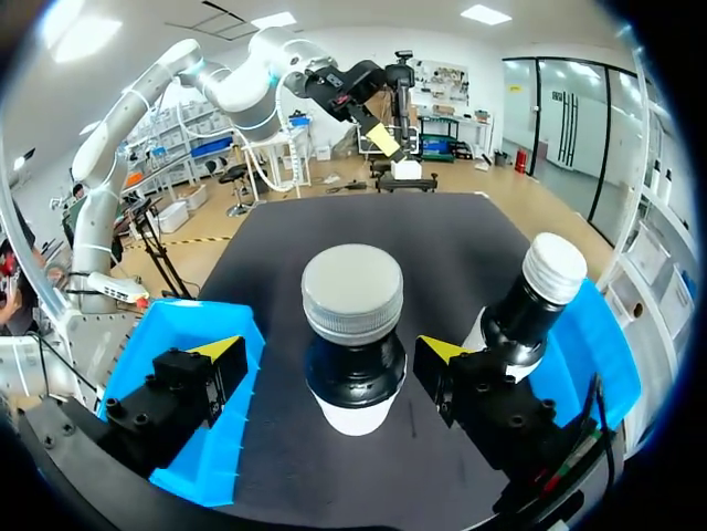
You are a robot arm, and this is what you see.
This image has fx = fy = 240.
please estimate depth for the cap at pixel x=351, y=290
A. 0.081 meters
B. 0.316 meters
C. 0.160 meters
A

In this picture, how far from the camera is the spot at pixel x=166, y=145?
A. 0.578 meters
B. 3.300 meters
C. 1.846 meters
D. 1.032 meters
B

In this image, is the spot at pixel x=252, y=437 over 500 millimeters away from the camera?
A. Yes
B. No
B

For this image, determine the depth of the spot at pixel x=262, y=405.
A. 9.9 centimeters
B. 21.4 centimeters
B

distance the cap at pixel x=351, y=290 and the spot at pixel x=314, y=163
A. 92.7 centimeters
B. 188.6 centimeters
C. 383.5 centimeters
C

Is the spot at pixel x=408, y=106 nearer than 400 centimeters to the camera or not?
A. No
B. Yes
B

